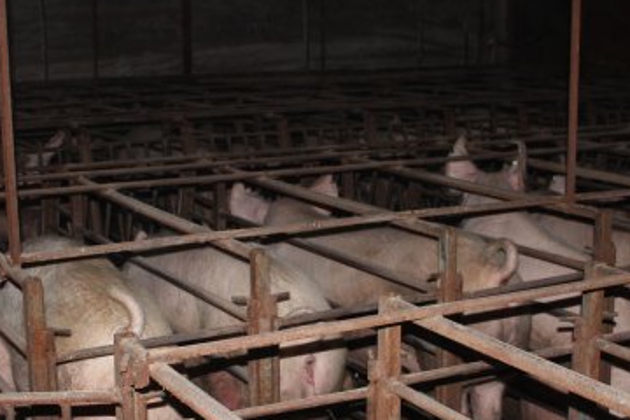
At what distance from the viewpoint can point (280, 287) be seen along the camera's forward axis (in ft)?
14.6

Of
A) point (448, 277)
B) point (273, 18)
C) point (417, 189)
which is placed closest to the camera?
point (448, 277)

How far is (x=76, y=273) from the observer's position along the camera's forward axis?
4430 mm

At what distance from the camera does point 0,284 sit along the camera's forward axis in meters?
4.11

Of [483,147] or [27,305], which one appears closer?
[27,305]

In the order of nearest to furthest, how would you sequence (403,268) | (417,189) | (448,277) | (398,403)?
(398,403), (448,277), (403,268), (417,189)

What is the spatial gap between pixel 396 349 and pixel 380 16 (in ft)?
38.6

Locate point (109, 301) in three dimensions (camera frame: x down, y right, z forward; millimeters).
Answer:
(374, -837, 4203)

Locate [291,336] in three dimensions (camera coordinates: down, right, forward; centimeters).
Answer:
(32, -6, 258)

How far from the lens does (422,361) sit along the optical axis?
17.0 feet

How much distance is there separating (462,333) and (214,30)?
11.1m

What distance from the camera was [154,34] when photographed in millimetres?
13004

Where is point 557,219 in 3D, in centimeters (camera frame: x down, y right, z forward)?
(6, 148, 632)

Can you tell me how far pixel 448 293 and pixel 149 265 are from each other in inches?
66.0

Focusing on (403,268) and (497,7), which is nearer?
(403,268)

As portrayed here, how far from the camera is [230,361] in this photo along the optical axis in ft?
13.6

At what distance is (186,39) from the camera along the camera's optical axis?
1173cm

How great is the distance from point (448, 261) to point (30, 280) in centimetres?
162

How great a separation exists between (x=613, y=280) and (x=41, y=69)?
410 inches

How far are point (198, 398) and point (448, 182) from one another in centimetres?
310

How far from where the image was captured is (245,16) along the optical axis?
13.4 meters

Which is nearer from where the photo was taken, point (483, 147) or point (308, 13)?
point (483, 147)

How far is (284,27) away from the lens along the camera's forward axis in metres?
13.6
